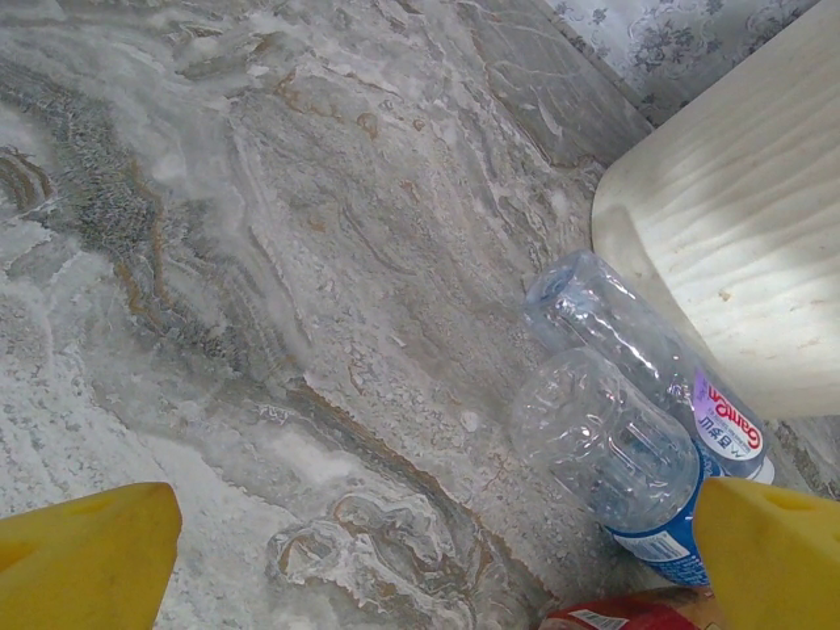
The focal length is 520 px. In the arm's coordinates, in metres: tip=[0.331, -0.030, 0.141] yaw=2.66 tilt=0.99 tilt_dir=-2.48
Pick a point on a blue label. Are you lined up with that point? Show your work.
Blue label: at (666, 547)
Going straight down, the gripper lands at: (254, 523)
Error right in the picture ~ 0.178 m
Error up in the picture ~ -0.008 m
Picture right, in the arm's axes = (cos(yaw), sin(yaw)) = (cos(2.66), sin(2.66)) = (-0.886, 0.463)
Picture up, in the arm's axes = (-sin(yaw), cos(yaw)) = (-0.463, -0.886)
Move = error right * picture right + error up * picture up = 0.178 * (-0.886, 0.463) + (-0.008) * (-0.463, -0.886) = (-0.154, 0.090) m
New position = tip + move = (0.331, -0.030) + (-0.154, 0.090) = (0.177, 0.060) m
Distance to move = sqrt((-0.154)**2 + 0.090**2) = 0.178 m
Lined up (within 0.02 m)? 0.178 >= 0.02, so no
